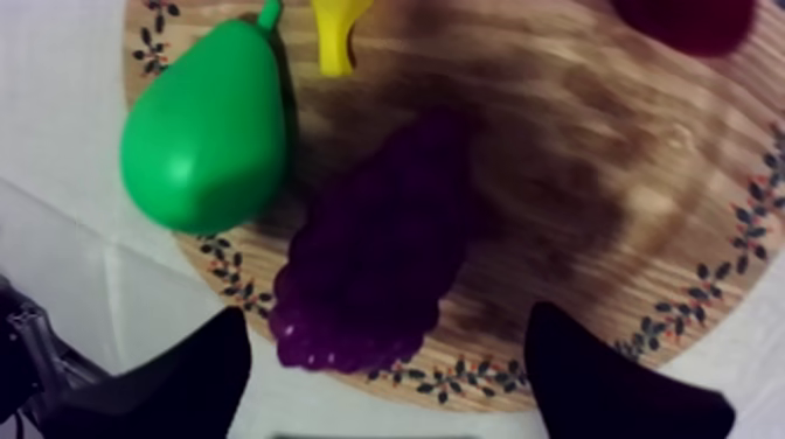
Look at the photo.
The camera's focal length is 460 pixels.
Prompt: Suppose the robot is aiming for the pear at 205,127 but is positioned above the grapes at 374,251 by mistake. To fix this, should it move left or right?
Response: Left.

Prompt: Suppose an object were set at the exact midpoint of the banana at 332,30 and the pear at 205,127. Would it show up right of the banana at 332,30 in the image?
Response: No.

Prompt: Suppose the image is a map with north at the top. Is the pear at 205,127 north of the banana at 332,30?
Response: No.

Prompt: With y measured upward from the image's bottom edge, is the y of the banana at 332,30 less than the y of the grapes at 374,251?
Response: No.

